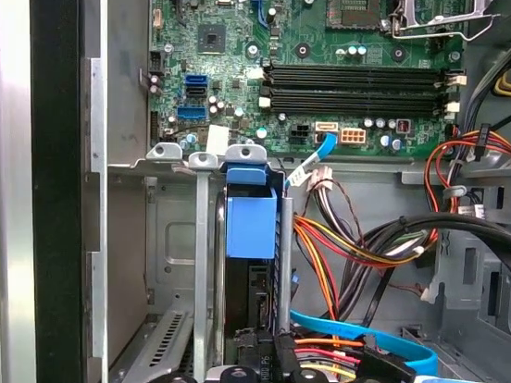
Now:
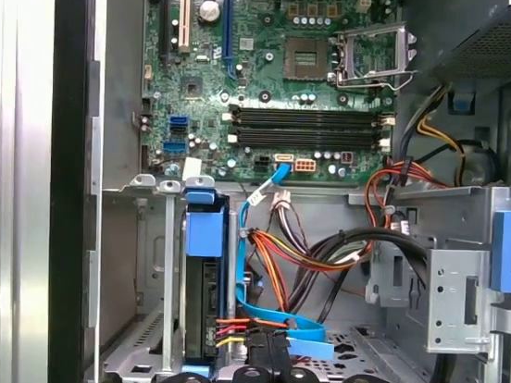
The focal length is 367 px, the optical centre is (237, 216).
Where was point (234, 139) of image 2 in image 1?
[267, 103]
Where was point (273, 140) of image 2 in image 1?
[313, 104]
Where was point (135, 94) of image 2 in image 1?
[142, 47]
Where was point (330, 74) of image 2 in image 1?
[383, 21]
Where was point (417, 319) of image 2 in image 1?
[495, 325]
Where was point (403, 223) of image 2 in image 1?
[477, 207]
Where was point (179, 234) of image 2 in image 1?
[213, 222]
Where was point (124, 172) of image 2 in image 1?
[131, 144]
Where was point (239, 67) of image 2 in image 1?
[272, 11]
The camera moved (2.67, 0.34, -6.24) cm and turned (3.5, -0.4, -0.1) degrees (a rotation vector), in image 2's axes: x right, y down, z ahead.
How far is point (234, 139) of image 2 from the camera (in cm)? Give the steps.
Same point in image 1: (267, 103)
Lens distortion: small
With the camera's turn undone = (267, 103) rotated by (-3.5, 0.4, 0.1) degrees = (269, 127)
Disparity in x = 269 − 234 = 35 px
Pixels from centre = 269 − 237 = 32 px
Depth = (focal length × move right − pixels from centre × move ahead) ÷ disparity = (367 × 2.67 − 32 × (-6.24)) ÷ 35 = (979.89 − (-199.68)) ÷ 35 = 1179.57 ÷ 35 = 33.7 cm
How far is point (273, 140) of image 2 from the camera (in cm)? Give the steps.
Same point in image 1: (313, 104)
Lens distortion: small
With the camera's turn undone = (313, 104) rotated by (-3.5, 0.4, 0.1) degrees = (315, 128)
Disparity in x = 315 − 273 = 42 px
Pixels from centre = 315 − 237 = 78 px
Depth = (focal length × move right − pixels from centre × move ahead) ÷ disparity = (367 × 2.67 − 78 × (-6.24)) ÷ 42 = (979.89 − (-486.72)) ÷ 42 = 1466.61 ÷ 42 = 34.9 cm
